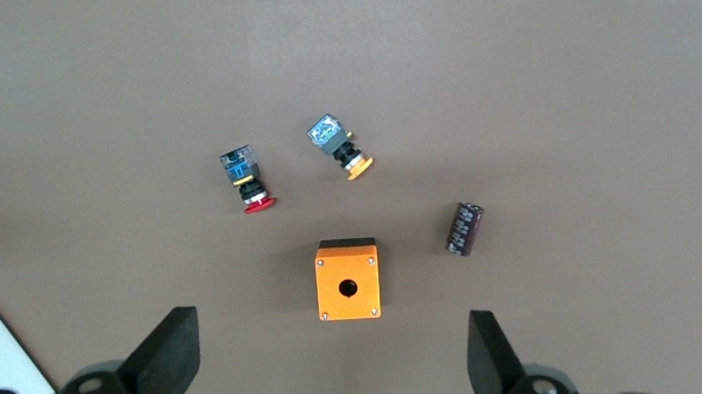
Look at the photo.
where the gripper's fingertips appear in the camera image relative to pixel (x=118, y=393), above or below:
above
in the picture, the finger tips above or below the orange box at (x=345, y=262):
below
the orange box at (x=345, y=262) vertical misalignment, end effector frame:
down by 4 inches
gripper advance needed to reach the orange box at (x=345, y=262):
14 inches
